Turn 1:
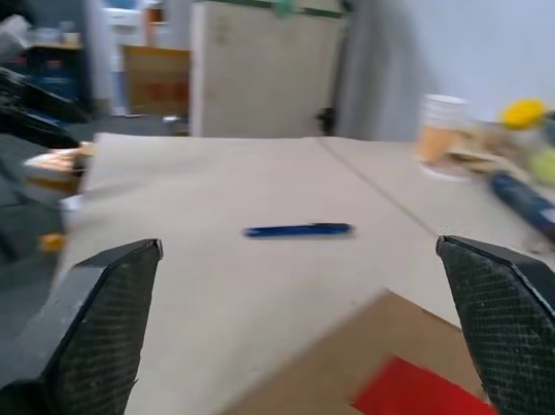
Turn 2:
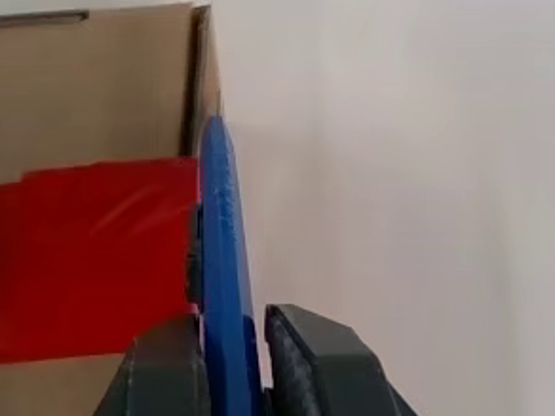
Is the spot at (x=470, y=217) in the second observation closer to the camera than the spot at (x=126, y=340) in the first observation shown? No.
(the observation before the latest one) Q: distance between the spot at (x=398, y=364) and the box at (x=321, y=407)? 53 mm.
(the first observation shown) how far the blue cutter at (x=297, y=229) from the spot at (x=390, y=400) 260 mm.
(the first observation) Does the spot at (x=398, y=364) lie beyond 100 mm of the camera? Yes.
